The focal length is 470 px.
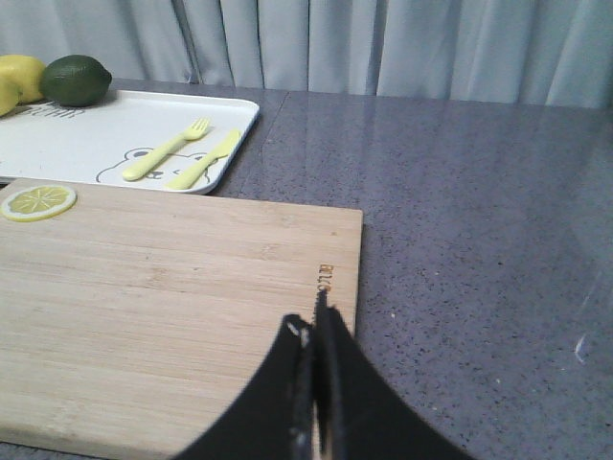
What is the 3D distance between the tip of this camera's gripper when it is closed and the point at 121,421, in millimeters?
176

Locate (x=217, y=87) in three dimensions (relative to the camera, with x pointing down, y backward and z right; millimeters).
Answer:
(-211, -760, -137)

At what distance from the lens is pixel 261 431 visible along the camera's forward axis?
6.8 cm

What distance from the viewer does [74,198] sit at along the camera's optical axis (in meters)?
0.420

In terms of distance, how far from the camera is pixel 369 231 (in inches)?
16.68

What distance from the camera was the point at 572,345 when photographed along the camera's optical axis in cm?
31.6

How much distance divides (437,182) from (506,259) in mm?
136

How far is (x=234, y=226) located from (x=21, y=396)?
0.189 metres

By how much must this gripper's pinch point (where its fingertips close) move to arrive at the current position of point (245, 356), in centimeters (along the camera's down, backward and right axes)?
(4.9, -16.5, -3.7)

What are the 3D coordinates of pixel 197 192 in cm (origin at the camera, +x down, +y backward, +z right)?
(-2.6, -45.3, -10.1)

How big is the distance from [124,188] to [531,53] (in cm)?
59.2

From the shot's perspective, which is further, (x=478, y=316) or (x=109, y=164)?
(x=109, y=164)

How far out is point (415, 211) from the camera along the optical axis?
0.454 m

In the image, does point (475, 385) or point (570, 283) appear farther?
point (570, 283)

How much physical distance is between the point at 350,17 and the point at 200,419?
0.611 metres

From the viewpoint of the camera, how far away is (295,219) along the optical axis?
1.332 ft

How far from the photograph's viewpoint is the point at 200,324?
0.301 m

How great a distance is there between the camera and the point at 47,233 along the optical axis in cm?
38.0

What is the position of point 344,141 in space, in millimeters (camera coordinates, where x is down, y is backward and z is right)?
(-97, -592, 51)

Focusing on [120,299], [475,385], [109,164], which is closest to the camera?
[475,385]

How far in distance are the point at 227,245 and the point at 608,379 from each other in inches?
10.71

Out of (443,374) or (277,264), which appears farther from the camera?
(277,264)

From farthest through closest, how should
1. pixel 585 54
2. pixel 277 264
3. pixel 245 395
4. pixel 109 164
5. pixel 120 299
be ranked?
pixel 585 54 → pixel 109 164 → pixel 277 264 → pixel 120 299 → pixel 245 395

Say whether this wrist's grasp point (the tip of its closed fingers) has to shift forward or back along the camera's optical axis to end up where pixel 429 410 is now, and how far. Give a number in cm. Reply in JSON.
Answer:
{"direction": "forward", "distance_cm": 15.5}

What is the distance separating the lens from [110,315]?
307 mm

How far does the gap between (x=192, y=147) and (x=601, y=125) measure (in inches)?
21.77

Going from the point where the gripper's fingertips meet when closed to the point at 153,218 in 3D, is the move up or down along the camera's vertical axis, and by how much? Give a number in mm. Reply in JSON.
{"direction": "up", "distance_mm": 33}
